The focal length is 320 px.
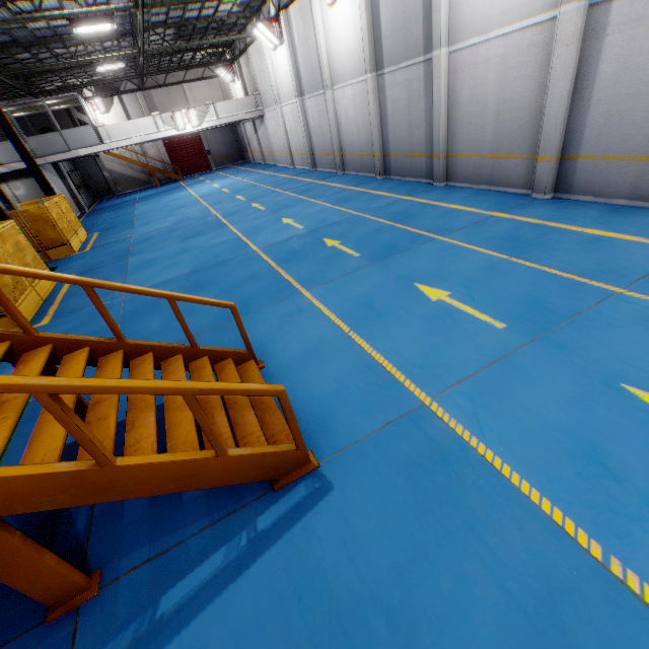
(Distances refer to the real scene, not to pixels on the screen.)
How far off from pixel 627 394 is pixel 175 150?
4132 cm

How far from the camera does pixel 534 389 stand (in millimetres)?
3949

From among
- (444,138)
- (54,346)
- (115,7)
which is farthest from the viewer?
(115,7)

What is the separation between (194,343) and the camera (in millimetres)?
4672

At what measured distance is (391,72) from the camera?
41.6ft

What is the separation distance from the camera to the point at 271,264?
9.10 m

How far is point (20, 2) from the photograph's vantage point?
43.0 ft

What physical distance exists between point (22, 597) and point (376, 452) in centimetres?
371

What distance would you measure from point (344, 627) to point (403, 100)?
15.4 m

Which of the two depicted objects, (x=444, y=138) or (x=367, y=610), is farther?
(x=444, y=138)

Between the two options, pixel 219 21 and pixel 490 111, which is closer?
pixel 490 111

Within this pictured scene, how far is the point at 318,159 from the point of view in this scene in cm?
2100

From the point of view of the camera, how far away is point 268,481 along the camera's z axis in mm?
3623

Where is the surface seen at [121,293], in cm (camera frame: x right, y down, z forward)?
(-592, -90, 945)

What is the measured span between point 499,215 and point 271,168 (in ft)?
75.2

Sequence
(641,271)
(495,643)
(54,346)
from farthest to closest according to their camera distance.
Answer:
(641,271) → (54,346) → (495,643)

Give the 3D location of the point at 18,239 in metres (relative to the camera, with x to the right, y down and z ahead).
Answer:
(-9.77, -2.71, 10.37)

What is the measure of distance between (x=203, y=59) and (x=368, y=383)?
3764 cm

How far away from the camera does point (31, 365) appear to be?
11.6ft

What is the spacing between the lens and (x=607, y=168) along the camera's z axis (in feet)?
25.8

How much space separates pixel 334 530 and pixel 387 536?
0.50 meters

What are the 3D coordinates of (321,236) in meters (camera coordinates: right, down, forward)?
(-0.08, -2.76, 10.22)
